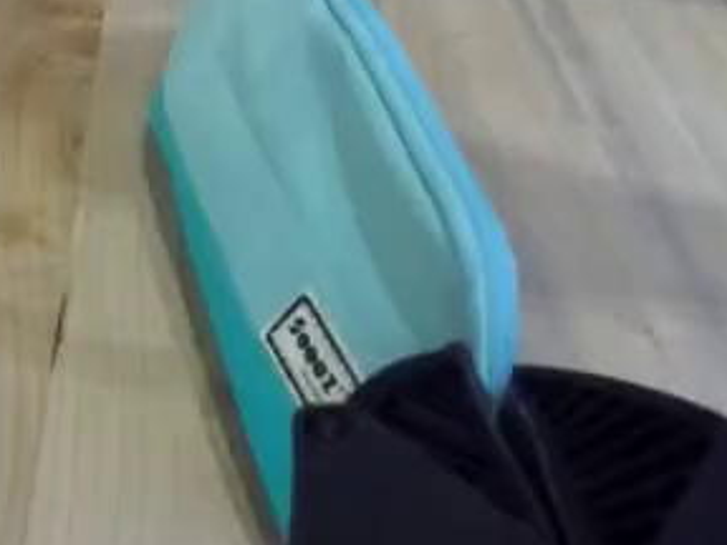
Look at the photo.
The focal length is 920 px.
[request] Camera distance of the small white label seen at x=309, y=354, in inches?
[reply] 8.8
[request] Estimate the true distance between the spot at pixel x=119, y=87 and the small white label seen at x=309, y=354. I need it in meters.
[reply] 0.199
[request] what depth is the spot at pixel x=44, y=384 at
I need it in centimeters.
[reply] 26.3
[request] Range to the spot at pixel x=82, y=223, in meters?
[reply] 0.314
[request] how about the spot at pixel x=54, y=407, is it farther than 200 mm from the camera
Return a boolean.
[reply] True
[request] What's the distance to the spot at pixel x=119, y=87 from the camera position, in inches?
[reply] 14.7
